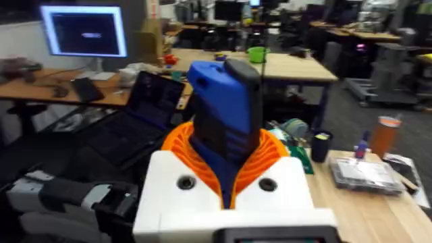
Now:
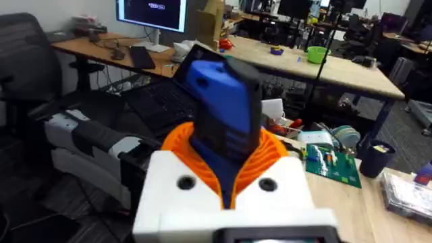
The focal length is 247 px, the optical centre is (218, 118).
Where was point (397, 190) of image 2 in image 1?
[342, 169]
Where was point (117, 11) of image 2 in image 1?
[49, 46]
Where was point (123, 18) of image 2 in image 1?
[57, 52]
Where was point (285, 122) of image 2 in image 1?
hidden
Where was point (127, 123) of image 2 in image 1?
[85, 158]
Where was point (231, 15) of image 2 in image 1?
[169, 28]
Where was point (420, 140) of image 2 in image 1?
[360, 112]
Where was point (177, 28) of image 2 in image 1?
[117, 54]
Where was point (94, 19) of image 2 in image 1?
[25, 58]
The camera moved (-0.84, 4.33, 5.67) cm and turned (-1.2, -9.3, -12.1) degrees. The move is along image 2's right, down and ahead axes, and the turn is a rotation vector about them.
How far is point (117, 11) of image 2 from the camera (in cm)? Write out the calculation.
In image 1: (49, 46)
Lens distortion: small
With the camera's turn undone = (49, 46) rotated by (1.2, 9.3, 12.1) degrees = (118, 19)
Parallax in y = 19 - 11 = 8 px, too small to triangulate
Depth ≈ 198.1 cm
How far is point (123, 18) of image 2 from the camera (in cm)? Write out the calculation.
In image 1: (57, 52)
Lens distortion: small
With the camera's turn undone = (57, 52) rotated by (1.2, 9.3, 12.1) degrees = (124, 26)
Parallax in y = 26 - 18 = 8 px, too small to triangulate
Depth ≈ 199.2 cm
